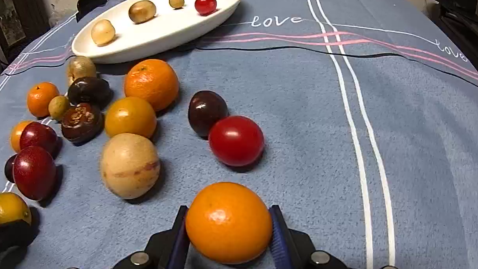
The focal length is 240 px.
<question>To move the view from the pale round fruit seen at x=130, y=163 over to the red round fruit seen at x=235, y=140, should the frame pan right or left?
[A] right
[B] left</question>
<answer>A</answer>
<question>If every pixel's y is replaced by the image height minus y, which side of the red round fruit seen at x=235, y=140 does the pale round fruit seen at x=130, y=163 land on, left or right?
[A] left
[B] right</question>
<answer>A</answer>
